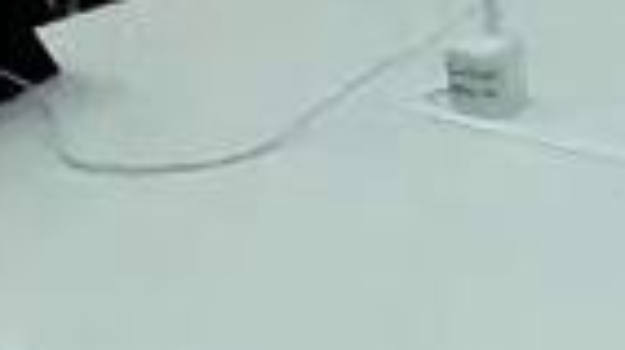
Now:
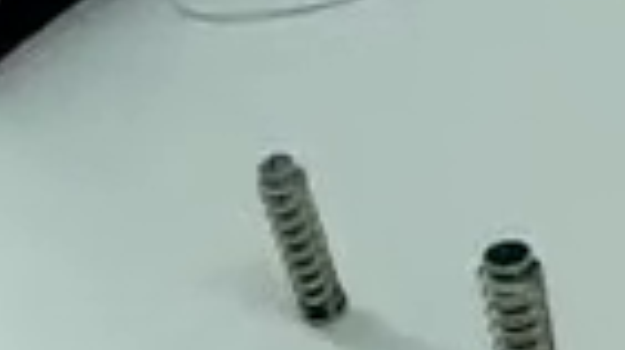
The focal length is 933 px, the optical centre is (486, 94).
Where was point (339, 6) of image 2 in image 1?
[208, 170]
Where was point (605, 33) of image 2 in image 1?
[476, 235]
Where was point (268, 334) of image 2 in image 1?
out of view
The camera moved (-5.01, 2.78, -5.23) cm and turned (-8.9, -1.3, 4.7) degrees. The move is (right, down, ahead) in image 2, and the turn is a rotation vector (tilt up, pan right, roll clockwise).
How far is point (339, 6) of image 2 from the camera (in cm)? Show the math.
Match in image 1: (208, 170)
Lens distortion: too large to triangulate
Depth by eye ≈ 53.2 cm
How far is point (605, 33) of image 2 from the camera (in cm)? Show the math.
Match in image 1: (476, 235)
Lens distortion: small
With the camera's turn undone = (476, 235) rotated by (8.9, 1.3, -4.7) degrees = (503, 89)
Parallax in x = 503 − 605 = -102 px
Pixels from centre = 503 − 486 = 17 px
Depth = (focal length × move right − pixels from centre × move ahead) / parallax = (933 × (-5.01) − 17 × (-5.23)) / (-102) = (-4674.33 − (-88.91)) / (-102) = -4585.42 / (-102) = 45.0 cm
